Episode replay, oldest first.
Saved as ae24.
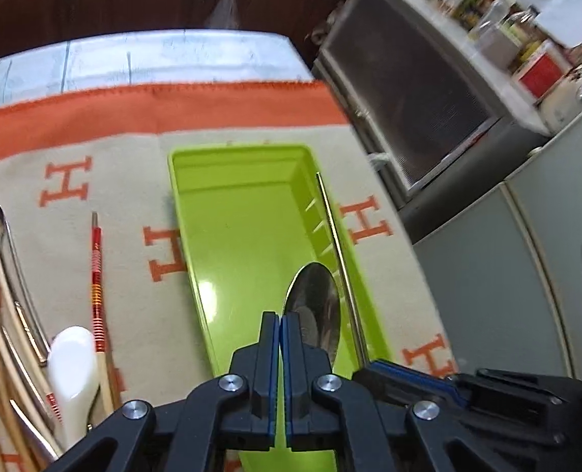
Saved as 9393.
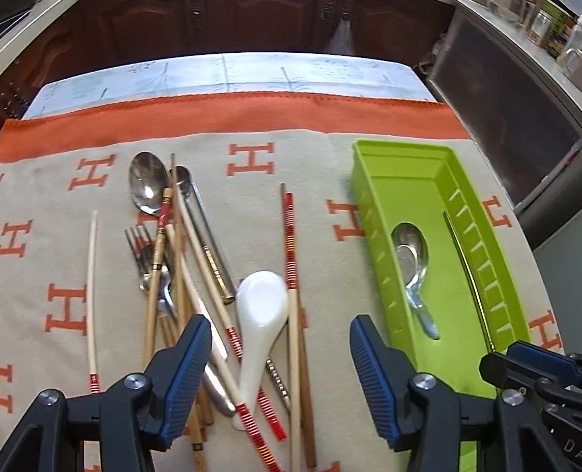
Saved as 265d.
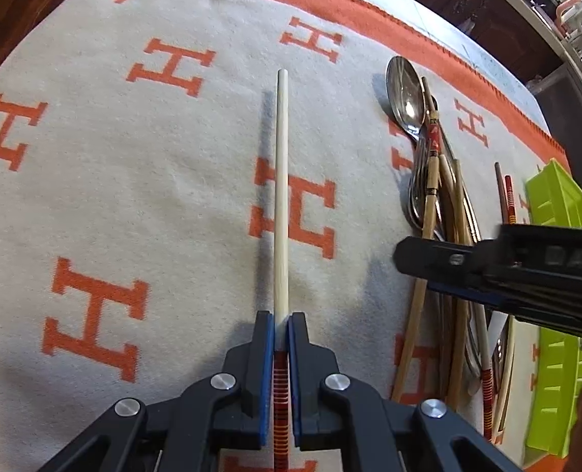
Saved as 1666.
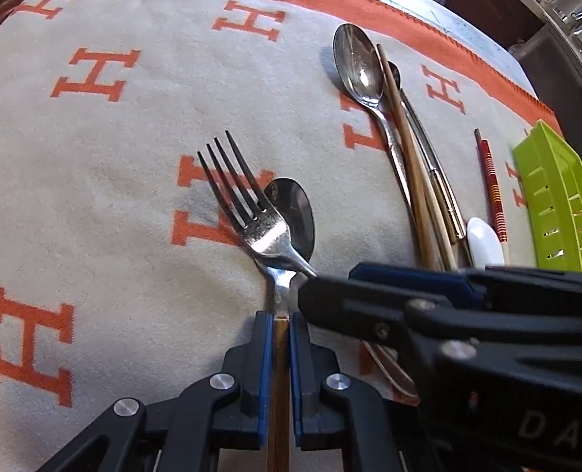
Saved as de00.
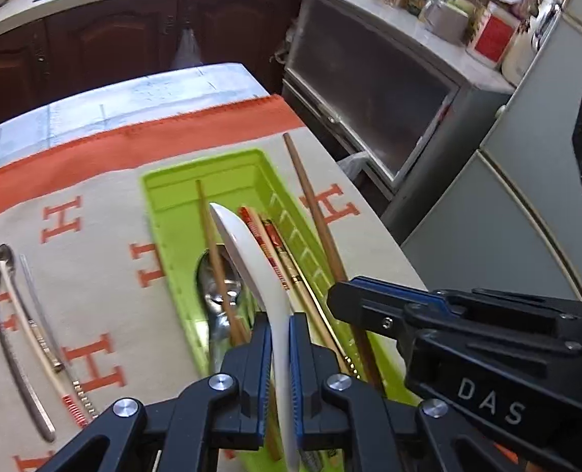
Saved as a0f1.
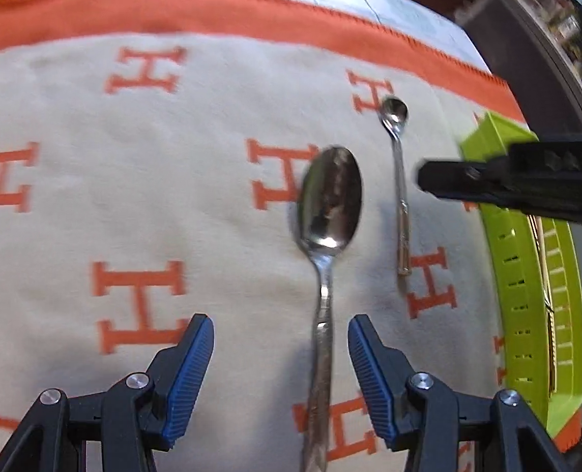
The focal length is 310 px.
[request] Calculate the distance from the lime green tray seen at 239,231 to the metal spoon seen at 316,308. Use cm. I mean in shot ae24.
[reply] 12.1
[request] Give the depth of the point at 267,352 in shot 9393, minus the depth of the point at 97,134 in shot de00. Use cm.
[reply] -10.6
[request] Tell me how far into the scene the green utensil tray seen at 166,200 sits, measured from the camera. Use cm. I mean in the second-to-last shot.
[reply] 25.9
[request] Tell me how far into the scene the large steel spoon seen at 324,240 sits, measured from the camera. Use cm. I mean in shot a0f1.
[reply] 15.6
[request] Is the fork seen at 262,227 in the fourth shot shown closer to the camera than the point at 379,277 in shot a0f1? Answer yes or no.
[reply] Yes.
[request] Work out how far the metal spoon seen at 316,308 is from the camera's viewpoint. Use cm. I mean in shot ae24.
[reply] 13.3
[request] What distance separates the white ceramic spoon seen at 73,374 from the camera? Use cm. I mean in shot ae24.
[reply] 14.1
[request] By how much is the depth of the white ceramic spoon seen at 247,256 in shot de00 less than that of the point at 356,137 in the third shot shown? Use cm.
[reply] 5.4
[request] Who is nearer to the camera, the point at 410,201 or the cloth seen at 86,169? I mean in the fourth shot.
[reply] cloth seen at 86,169
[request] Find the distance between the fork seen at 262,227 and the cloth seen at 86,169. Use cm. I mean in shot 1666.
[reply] 8.5
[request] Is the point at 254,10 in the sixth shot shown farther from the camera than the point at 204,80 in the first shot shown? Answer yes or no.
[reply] No.
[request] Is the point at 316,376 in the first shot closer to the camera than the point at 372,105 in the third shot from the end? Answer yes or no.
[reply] Yes.
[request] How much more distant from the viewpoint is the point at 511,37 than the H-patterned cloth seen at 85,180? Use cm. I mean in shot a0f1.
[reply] 41.2
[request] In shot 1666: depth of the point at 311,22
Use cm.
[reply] 19.5
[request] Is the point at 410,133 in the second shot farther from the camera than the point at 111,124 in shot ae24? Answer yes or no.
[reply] Yes.
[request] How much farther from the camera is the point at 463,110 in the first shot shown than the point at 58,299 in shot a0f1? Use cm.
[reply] 38.6
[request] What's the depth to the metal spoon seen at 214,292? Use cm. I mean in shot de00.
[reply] 22.4
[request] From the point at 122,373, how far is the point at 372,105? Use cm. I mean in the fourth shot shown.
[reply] 19.4
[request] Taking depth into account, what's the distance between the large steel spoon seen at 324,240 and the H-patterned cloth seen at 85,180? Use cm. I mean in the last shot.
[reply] 12.6
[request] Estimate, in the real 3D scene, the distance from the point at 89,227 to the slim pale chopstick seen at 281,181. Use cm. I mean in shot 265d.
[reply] 9.1
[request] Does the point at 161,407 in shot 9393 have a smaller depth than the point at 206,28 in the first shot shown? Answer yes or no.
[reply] Yes.
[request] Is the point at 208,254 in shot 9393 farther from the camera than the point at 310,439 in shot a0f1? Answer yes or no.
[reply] Yes.
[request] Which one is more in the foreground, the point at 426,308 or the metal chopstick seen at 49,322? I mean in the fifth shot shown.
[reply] point at 426,308
